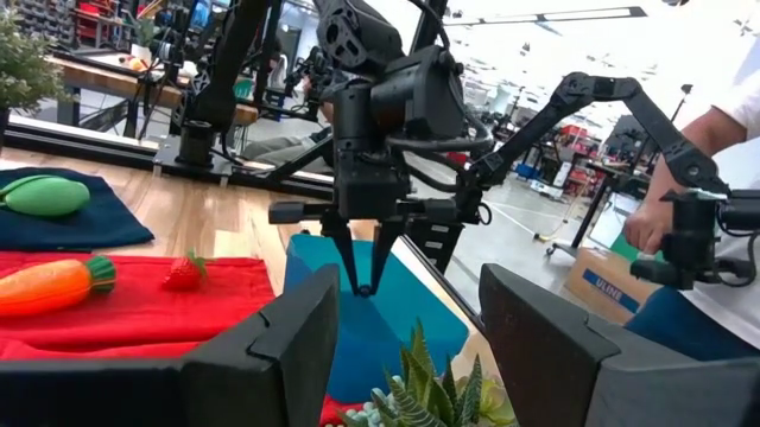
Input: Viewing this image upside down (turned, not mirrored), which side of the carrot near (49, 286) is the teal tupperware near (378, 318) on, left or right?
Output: Left
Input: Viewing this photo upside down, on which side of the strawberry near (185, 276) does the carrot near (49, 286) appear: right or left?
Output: Right
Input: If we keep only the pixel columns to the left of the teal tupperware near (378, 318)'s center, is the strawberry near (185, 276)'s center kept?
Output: Yes
